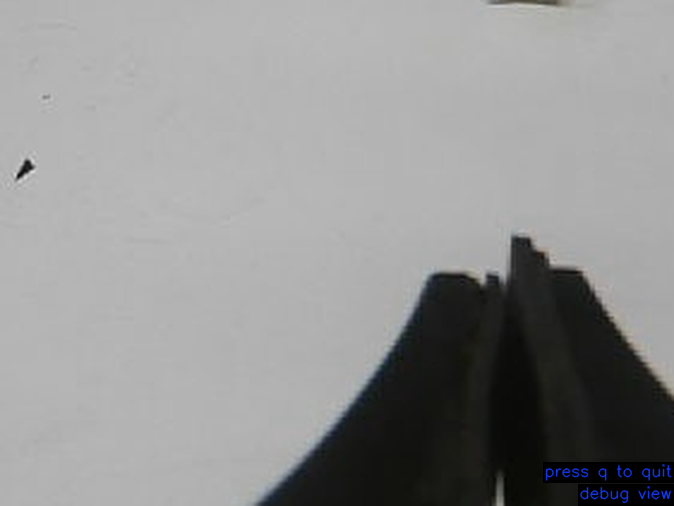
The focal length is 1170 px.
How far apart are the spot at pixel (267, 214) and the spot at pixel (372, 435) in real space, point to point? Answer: 0.34m
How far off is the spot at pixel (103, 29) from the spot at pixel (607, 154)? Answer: 0.21m
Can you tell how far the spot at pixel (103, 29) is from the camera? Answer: 0.49m
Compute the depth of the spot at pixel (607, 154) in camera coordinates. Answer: 0.44m
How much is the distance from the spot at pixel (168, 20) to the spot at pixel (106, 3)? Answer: 0.03m
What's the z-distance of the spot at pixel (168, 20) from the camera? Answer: 0.49m
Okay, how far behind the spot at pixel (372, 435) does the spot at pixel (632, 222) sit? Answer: 0.33m
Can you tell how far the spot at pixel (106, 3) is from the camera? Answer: 0.50m
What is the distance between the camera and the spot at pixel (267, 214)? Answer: 0.43m
